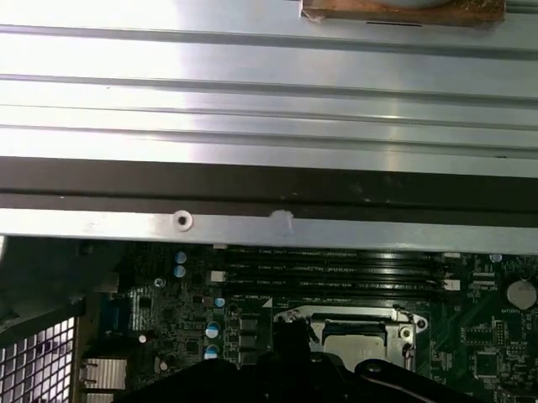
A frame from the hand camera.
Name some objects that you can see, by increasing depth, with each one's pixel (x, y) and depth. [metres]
black metal mesh grille: [37, 368]; 0.153 m
black RAM slot: [230, 253]; 0.216 m
black RAM slot: [234, 289]; 0.219 m
black RAM slot: [270, 277]; 0.220 m
green computer motherboard: [186, 306]; 0.221 m
black RAM slot: [242, 267]; 0.221 m

